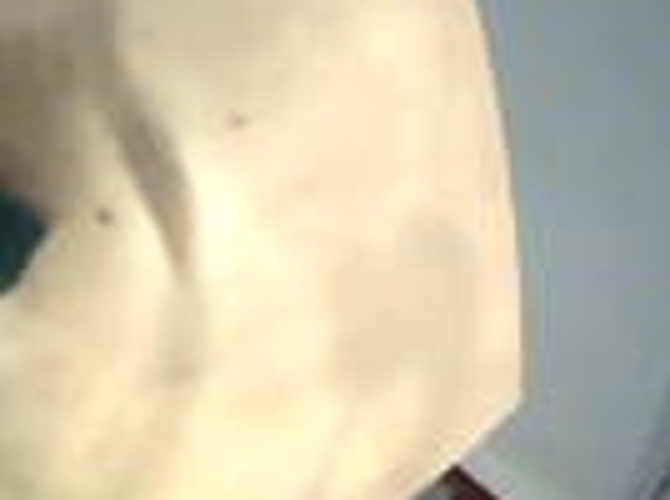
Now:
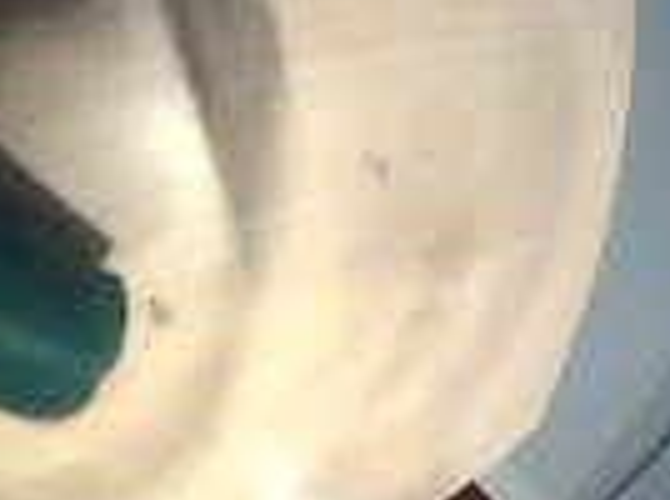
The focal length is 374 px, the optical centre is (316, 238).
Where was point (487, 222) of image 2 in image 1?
[348, 168]
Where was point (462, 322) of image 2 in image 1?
[356, 256]
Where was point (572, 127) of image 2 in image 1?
[418, 94]
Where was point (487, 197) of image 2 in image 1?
[341, 148]
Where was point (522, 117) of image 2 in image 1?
[357, 89]
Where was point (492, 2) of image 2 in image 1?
[306, 18]
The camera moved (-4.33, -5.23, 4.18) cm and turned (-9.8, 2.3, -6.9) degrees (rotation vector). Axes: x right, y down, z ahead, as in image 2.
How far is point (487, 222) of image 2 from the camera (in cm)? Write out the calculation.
In image 1: (348, 168)
Lens distortion: too large to triangulate
Depth ~ 11.8 cm
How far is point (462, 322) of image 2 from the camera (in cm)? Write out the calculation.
In image 1: (356, 256)
Lens distortion: too large to triangulate
Depth ~ 13.7 cm
